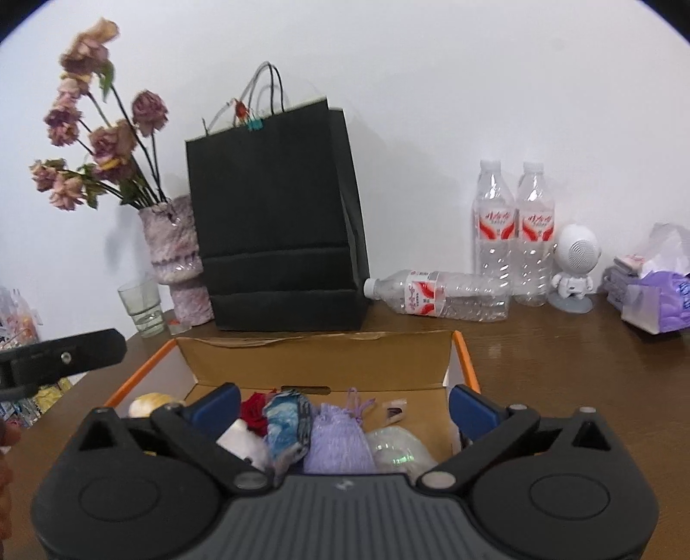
the surface at (296, 377) observed depth: 36 centimeters
closer to viewer the surface at (342, 100) vs the surface at (169, 390): the surface at (169, 390)
nearest to cam (the surface at (553, 475)|the surface at (324, 280)): the surface at (553, 475)
range the surface at (169, 390) to the surface at (439, 316): 39 centimeters
depth to the surface at (439, 316): 47 centimeters
the surface at (483, 248) distance from viewpoint: 45 centimeters
